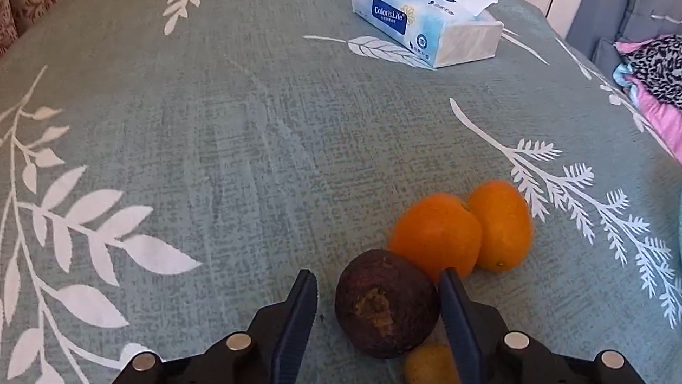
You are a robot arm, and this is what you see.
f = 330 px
* **depth order the dark brown-purple fruit at pixel (x=387, y=312) vs the teal leaf-print tablecloth at pixel (x=192, y=138) - farther:** teal leaf-print tablecloth
* **the dark brown-purple fruit at pixel (x=387, y=312) width (centimetres):** 3.9
* **far object the small yellow-brown fruit at pixel (x=430, y=377) vs the tissue pack at pixel (x=424, y=13):** tissue pack
